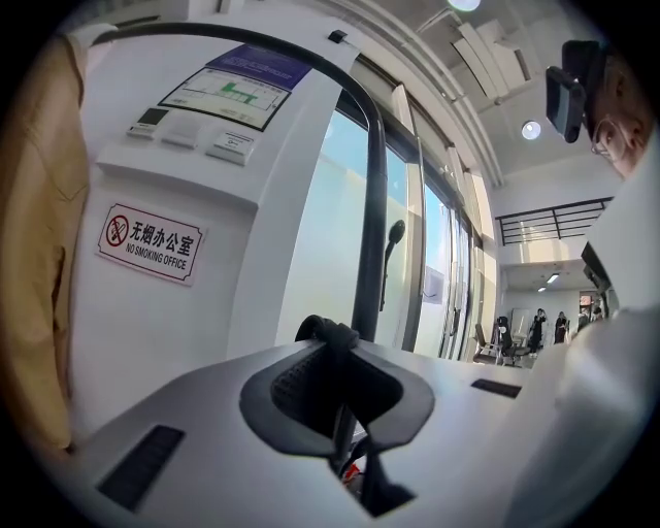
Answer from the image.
Q: how far away is the surface at (428,302) from the surface at (436,210)
Report lengths in inches. Just the number.
A: 38.3
Q: From this vantage point, how far off is the surface at (213,232) (inches)? Just the number.
A: 10.5
Q: what depth is the surface at (428,160) at
Report lengths in inches. Just the number.
A: 49.6
Q: Which has more distance from the camera: the surface at (450,144) or the surface at (436,210)?
A: surface at (450,144)
Q: Need the farther of the surface at (428,302) and the surface at (257,323) from the camera.
A: surface at (428,302)
Q: Estimate depth: the surface at (262,260). Report lengths in inches. Just the number.
A: 11.2
Q: Give the 3D distance separating the surface at (262,260) and the surface at (257,323). Report lengths in inches. Just the number.
A: 4.8
